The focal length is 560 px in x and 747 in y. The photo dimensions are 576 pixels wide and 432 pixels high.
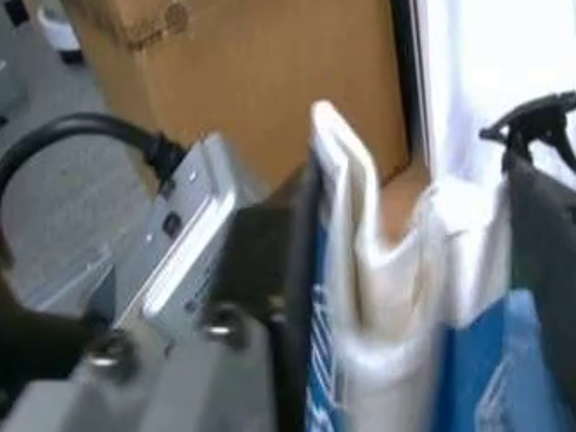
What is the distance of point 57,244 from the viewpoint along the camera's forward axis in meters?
1.002

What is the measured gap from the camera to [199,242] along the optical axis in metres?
0.262

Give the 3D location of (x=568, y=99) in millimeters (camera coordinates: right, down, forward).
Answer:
(256, -80, 477)

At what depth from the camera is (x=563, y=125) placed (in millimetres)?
489

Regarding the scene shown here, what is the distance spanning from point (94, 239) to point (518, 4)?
0.739m

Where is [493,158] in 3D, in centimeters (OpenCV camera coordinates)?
(24.1, -5.1, 62.3)

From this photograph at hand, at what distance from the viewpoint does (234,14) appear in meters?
0.631

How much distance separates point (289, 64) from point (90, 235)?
48.2cm

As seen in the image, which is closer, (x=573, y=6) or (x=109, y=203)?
(x=573, y=6)

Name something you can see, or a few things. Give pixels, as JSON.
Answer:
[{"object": "blue-white carton", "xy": [407, 375]}]

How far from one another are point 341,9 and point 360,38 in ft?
0.147

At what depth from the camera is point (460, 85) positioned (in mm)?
595

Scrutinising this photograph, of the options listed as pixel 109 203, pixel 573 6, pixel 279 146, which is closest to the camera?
pixel 573 6

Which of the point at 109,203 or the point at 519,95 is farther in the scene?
the point at 109,203

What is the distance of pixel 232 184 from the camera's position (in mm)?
272

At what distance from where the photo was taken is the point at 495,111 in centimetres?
59.7

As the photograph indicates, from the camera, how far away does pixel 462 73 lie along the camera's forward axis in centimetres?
58.9

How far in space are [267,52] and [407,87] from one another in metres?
0.261
